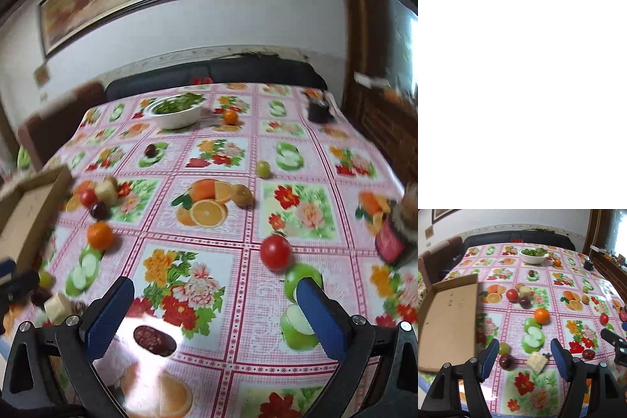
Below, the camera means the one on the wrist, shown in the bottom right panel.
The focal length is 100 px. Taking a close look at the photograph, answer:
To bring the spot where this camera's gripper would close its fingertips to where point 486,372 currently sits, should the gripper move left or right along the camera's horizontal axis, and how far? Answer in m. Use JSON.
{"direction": "left", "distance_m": 0.033}

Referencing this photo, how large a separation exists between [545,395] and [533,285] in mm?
302

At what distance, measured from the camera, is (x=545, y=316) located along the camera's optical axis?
8.18 inches

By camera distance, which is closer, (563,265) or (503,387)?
(503,387)

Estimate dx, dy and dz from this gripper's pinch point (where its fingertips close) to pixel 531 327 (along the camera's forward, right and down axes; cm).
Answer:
(8.9, 1.7, -0.4)

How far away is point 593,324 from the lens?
0.227 m

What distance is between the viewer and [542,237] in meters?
1.171

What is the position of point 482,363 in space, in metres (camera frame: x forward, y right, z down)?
(0.071, -0.034, 0.042)

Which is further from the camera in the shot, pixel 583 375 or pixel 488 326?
pixel 488 326

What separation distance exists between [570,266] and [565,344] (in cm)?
45.9

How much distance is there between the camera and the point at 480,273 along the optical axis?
0.366 meters

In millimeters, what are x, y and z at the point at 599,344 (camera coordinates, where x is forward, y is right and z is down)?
(184, 194, 77)

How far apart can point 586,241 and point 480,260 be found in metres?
1.686

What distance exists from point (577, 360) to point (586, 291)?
344 millimetres

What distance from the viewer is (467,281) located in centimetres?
30.3

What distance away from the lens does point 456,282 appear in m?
0.291

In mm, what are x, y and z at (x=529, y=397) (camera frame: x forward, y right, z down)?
(119, 11, 138)

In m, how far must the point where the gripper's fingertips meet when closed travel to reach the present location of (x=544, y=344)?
0.079

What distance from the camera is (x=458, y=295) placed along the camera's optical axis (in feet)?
0.893

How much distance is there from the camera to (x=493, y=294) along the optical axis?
0.939 ft

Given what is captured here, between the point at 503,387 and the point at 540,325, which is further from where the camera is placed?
the point at 540,325

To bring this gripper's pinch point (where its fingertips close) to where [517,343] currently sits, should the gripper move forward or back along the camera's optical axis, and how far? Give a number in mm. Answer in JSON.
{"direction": "forward", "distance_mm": 63}

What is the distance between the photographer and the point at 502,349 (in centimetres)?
16.7

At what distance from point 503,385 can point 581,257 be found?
0.803 meters

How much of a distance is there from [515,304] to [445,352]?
21.4 cm

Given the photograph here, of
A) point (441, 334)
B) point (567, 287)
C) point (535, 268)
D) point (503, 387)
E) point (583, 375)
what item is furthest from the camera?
point (535, 268)

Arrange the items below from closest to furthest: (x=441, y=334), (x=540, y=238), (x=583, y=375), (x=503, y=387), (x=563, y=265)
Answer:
(x=583, y=375) < (x=503, y=387) < (x=441, y=334) < (x=563, y=265) < (x=540, y=238)
